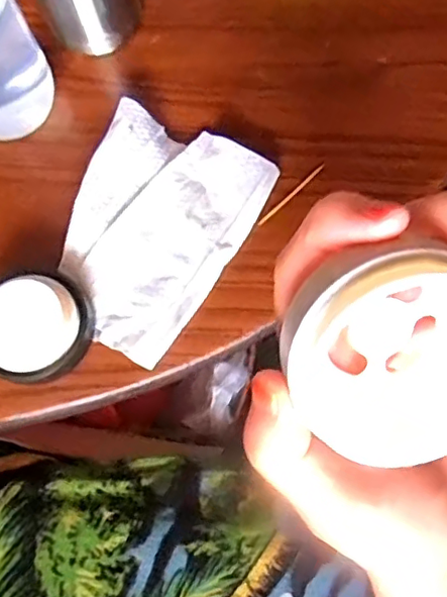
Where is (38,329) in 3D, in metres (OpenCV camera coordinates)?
(-0.098, 0.018, 0.338)

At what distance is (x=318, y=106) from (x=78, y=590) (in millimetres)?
469

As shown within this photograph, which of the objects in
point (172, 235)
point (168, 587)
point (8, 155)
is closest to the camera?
point (172, 235)

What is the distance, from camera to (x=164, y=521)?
57.2 cm

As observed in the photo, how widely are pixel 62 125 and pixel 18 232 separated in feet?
0.271

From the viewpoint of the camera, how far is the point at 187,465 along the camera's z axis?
0.604 meters

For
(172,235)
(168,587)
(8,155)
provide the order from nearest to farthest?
(172,235) → (8,155) → (168,587)

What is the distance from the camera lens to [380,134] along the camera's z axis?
38.3 cm

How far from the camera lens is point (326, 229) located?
0.529ft

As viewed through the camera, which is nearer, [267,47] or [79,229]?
[79,229]

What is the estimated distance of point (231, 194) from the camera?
37.2cm

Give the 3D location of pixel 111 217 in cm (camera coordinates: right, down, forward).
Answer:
(-6.5, -4.7, 37.2)

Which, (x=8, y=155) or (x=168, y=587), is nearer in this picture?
(x=8, y=155)

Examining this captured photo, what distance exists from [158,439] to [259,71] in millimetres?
423

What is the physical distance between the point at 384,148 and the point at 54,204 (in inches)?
8.34

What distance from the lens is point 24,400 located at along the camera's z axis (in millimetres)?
346

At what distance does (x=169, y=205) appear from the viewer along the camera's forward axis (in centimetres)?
37.3

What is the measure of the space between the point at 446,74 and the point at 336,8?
0.298 feet

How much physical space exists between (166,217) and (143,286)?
0.045m

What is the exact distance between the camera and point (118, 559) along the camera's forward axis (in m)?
0.557

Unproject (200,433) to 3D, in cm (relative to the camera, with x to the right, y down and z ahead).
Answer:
(-2.4, 15.9, 68.7)

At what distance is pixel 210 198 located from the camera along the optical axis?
0.376 meters

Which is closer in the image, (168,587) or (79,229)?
(79,229)
